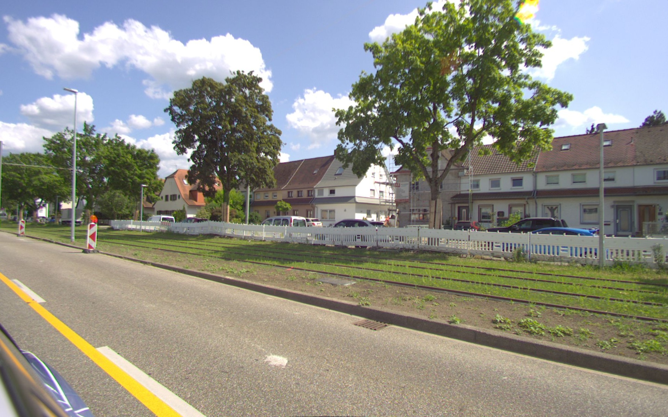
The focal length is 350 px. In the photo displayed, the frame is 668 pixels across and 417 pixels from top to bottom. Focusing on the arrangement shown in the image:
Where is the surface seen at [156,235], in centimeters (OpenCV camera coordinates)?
(-1544, 243, 3105)

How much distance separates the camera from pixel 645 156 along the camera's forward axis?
24949 millimetres

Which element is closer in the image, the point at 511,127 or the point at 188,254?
the point at 188,254

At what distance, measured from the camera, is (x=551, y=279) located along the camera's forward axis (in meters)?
9.30

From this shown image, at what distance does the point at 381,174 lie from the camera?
1769 inches

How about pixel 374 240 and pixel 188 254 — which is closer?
pixel 188 254

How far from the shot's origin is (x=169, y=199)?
61.8 m

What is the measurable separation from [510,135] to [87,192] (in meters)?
55.4

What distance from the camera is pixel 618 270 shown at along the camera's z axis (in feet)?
34.5

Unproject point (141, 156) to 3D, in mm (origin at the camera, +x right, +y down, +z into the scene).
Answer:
(-20419, -5398, 37913)

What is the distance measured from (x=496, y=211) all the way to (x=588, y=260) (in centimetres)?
1989

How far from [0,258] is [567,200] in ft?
111

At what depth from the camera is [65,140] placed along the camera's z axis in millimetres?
46714

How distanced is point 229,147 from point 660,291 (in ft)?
77.7

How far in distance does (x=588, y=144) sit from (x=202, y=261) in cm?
3186

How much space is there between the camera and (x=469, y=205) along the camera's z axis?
31944 mm

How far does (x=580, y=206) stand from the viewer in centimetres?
2658

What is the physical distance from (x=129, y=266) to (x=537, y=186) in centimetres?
2957

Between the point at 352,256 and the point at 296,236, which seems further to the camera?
the point at 296,236

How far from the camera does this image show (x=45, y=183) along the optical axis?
185 ft

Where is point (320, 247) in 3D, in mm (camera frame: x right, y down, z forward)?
(-467, 2143, 18776)

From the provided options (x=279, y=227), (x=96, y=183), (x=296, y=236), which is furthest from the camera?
(x=96, y=183)

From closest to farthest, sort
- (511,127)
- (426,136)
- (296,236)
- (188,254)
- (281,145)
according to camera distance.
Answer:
(188,254), (511,127), (426,136), (296,236), (281,145)
